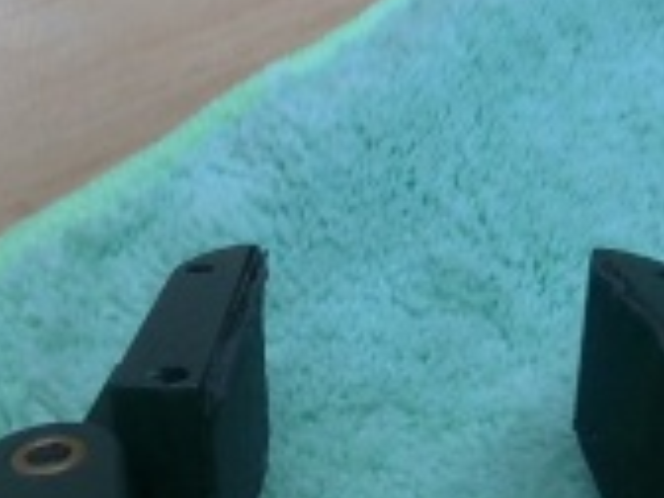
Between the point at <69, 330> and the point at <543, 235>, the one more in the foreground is the point at <69, 330>.
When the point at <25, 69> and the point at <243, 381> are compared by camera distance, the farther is the point at <25, 69>.
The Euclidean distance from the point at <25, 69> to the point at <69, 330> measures 6.3 cm.
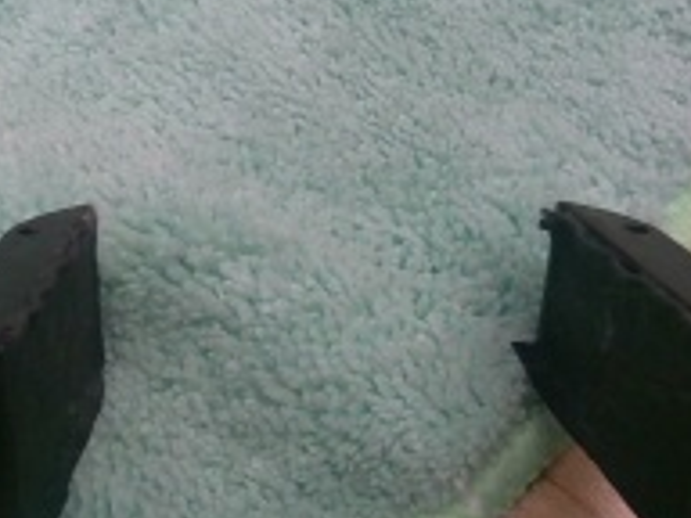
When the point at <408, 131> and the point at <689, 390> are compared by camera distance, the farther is the point at <408, 131>.
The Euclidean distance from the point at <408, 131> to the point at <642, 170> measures 3.0 cm.
